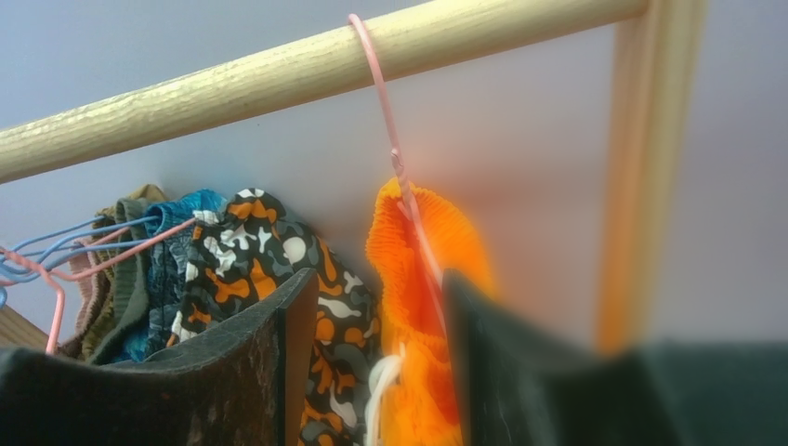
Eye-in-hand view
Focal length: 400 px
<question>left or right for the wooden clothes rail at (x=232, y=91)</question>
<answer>left</answer>
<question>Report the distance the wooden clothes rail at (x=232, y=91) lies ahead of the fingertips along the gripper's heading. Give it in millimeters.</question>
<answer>90</answer>
